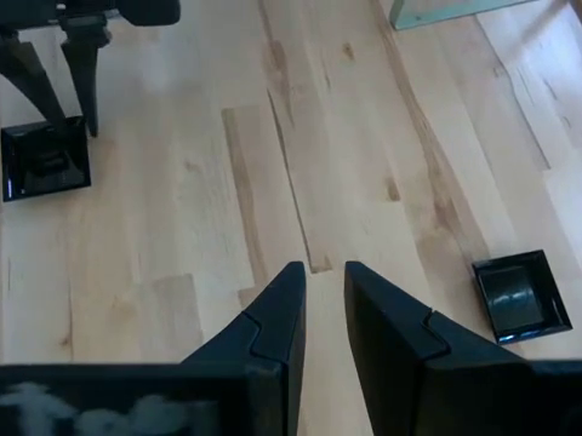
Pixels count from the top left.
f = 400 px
Input: In three-dimensional space, how far apart are the small square black plate at (514, 279) and the angular black mini plate at (46, 167)?
Output: I get 371 mm.
Input: I'm about to grab the small square black plate at (514, 279). How wide is it?
Output: 58 mm, roughly.
